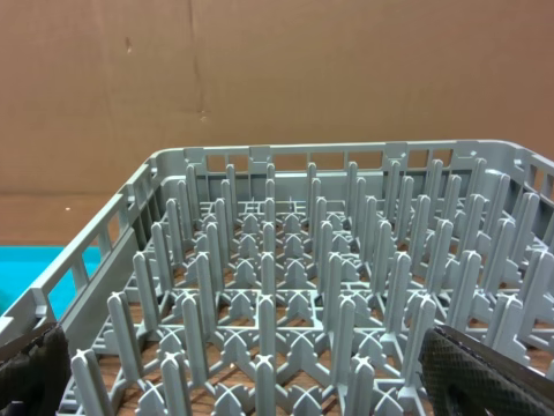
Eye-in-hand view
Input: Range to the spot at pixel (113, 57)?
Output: 54.7cm
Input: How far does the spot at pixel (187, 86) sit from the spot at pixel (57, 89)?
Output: 21.8cm
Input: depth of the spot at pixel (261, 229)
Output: 48.3cm
